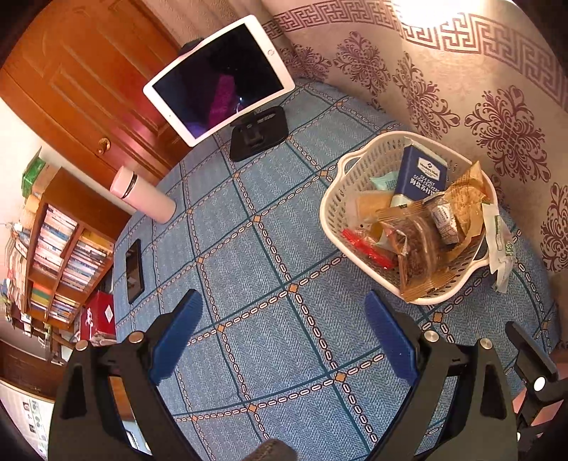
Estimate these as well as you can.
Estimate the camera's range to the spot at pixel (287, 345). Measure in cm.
about 24.2 centimeters
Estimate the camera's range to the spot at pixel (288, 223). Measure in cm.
about 31.4 centimeters
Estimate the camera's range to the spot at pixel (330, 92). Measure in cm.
about 39.1 centimeters
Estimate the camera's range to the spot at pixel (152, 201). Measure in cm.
about 41.1 centimeters
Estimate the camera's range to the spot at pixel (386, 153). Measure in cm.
about 23.4 centimeters
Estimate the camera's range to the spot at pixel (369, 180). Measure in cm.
about 24.5 centimeters
